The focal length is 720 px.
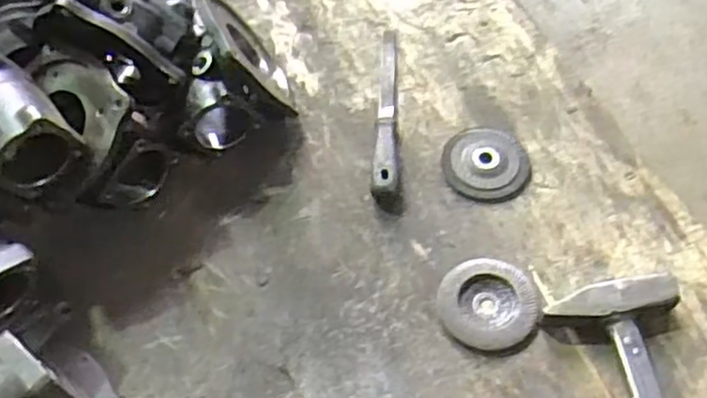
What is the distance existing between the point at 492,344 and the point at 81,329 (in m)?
0.406

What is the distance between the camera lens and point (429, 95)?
891mm

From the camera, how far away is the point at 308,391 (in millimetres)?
683

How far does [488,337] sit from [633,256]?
19.0 cm

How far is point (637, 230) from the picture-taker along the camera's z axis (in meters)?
0.776

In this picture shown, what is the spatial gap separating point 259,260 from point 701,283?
460mm

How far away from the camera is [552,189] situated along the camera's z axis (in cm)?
80.6

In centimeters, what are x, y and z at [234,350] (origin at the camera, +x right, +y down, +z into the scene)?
(-11.6, 14.8, 70.1)

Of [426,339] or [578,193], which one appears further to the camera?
[578,193]

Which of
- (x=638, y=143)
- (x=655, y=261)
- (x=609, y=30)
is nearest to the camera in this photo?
(x=655, y=261)

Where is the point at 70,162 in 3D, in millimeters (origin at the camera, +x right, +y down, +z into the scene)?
(-276, -35, 702)

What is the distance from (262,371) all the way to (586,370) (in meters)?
0.309

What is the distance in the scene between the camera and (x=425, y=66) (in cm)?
91.7

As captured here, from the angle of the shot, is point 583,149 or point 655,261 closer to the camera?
point 655,261

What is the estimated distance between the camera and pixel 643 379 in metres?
0.650

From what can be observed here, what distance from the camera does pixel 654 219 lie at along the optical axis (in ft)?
2.568

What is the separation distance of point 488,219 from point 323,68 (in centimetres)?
29.9

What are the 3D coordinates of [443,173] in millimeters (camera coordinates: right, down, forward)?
(103, -29, 821)

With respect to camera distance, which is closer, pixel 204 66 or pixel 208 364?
pixel 208 364

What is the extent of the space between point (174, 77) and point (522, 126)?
40.9 cm

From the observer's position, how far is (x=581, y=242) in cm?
76.5

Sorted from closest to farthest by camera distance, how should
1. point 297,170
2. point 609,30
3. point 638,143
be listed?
point 297,170
point 638,143
point 609,30

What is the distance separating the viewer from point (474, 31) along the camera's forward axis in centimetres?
94.9
